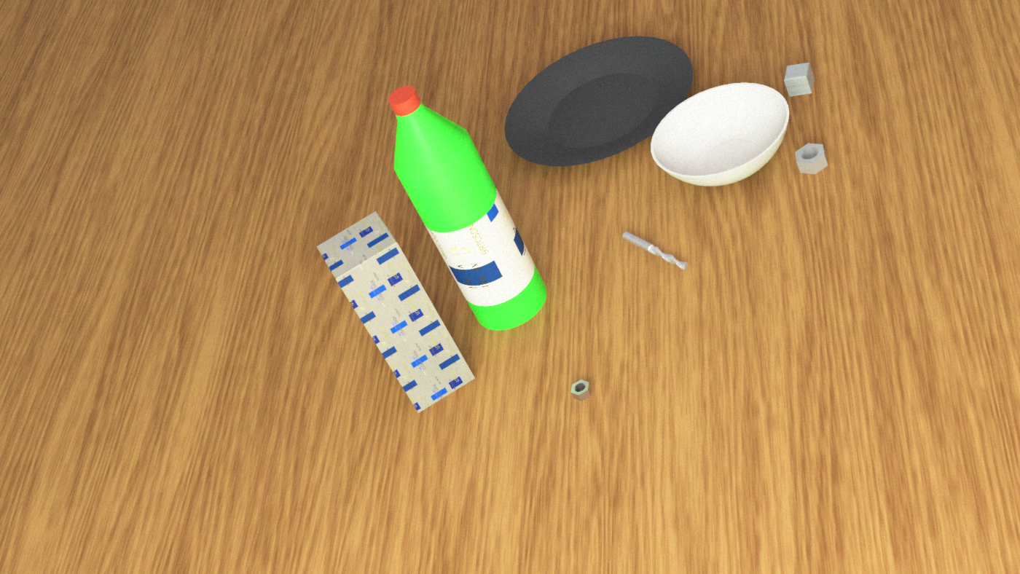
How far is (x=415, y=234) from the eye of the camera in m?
2.045

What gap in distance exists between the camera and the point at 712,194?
1.882 m

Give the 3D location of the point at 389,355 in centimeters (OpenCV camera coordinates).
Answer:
(-12.9, 7.3, 174.7)

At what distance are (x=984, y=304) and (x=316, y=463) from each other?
73.3cm

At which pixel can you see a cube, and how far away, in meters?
(798, 79), 1.936 meters

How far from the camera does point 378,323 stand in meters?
1.721

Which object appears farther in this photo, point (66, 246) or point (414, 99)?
point (66, 246)

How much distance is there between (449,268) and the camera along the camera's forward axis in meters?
1.815

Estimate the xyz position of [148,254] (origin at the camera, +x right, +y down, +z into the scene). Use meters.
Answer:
(-0.498, -0.045, 2.245)

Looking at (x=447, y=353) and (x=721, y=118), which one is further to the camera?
(x=721, y=118)

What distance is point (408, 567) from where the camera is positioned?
5.395ft

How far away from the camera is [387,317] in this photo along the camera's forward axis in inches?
67.76

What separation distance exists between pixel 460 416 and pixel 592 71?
585 millimetres

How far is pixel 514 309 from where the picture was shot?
1831 millimetres

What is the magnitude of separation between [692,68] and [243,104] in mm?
747

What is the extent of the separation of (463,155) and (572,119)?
40.7 centimetres

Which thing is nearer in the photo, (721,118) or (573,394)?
(573,394)

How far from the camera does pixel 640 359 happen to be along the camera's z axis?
5.685ft
